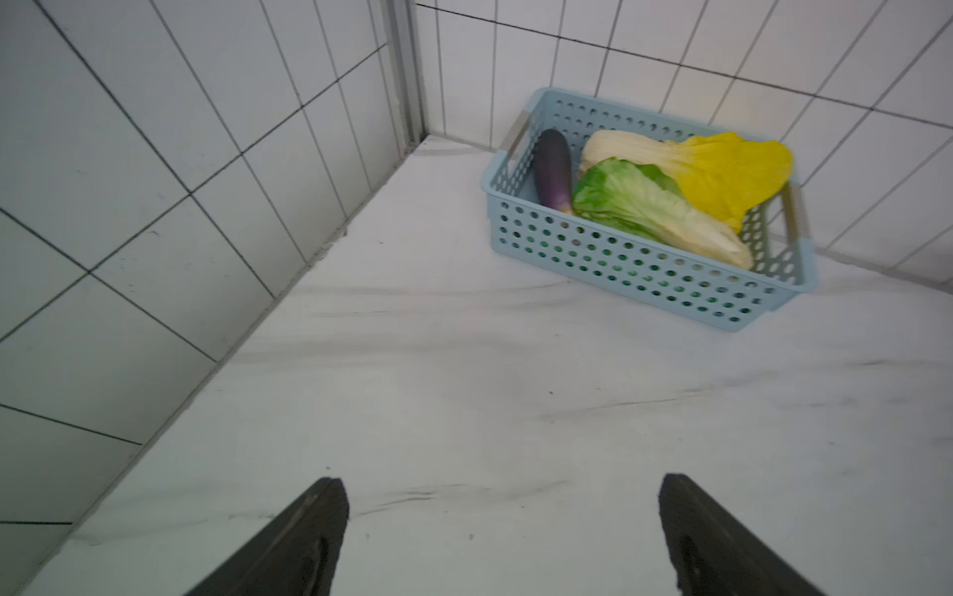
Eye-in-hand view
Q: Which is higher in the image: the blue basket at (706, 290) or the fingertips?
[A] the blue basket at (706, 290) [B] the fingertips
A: [A]
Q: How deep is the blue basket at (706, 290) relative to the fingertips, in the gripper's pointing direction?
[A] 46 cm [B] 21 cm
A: [B]
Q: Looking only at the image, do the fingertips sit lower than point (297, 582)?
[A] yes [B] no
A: [B]
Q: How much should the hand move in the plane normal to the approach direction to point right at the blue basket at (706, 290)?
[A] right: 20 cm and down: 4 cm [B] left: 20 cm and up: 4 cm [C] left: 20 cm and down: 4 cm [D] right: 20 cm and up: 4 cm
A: [A]
